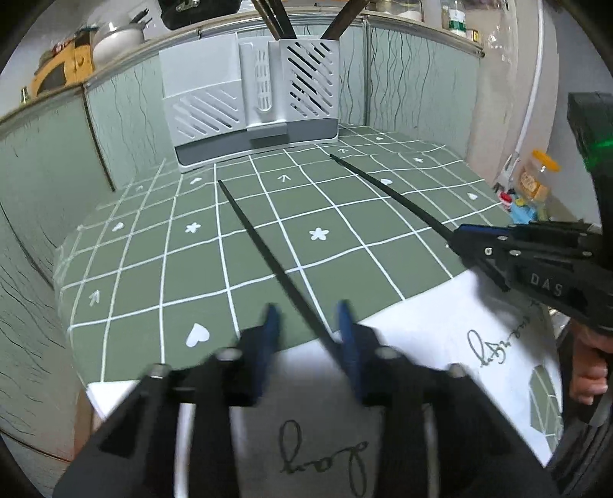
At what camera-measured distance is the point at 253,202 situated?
20.8 cm

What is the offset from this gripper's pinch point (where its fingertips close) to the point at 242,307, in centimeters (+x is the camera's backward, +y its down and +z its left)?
(-0.2, -0.3, 3.7)

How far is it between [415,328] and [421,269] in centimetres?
4.7

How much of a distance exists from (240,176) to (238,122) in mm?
87

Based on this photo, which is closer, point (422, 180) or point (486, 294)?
point (486, 294)

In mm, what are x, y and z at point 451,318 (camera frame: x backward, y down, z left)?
(-119, 39, -88)

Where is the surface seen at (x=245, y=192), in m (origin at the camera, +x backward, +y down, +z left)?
(-0.222, -0.060, 0.060)

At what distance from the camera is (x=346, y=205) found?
7.86 inches

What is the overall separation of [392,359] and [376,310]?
2.05 inches

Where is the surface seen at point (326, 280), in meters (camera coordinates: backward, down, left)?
(-0.144, 0.017, -0.013)

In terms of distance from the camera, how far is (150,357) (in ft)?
0.34

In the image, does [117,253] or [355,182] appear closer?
[117,253]

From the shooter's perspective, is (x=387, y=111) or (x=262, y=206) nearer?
(x=262, y=206)

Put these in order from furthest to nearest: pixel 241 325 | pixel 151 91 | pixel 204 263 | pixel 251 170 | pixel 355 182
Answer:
pixel 151 91 → pixel 251 170 → pixel 355 182 → pixel 204 263 → pixel 241 325

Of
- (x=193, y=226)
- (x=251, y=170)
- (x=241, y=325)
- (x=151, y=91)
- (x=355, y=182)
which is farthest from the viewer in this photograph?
(x=151, y=91)

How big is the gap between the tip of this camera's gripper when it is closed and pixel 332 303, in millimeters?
16

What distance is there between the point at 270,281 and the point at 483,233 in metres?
0.15

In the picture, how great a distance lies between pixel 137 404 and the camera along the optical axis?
5.0 cm

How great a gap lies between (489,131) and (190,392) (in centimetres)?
94.2

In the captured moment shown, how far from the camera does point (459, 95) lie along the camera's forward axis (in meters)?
0.53

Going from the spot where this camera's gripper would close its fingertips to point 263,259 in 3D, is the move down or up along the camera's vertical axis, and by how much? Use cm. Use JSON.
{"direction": "up", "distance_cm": 3.1}

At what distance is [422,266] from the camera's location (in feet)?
0.49

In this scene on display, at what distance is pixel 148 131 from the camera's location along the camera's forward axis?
1.754 ft

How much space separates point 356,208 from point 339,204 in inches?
0.62

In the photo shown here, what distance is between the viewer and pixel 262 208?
20.1 cm

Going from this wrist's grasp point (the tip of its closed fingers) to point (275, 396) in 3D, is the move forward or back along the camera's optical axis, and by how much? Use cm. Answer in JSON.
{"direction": "back", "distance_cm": 3.5}

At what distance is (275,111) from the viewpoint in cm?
27.4
